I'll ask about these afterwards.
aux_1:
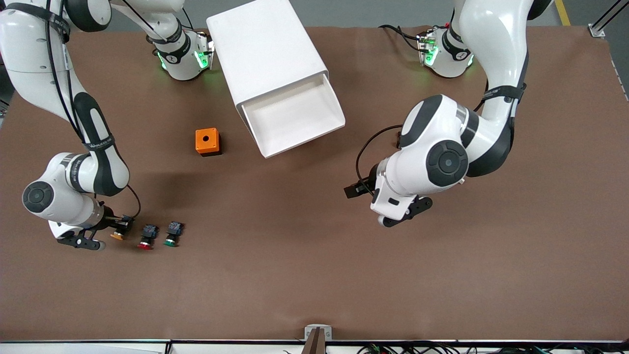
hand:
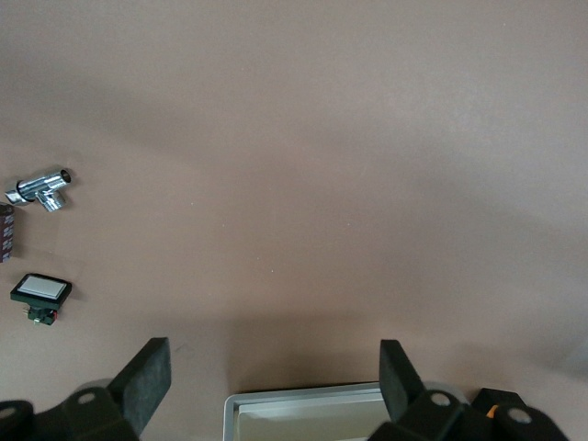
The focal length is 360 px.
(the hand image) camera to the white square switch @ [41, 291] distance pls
40.0 cm
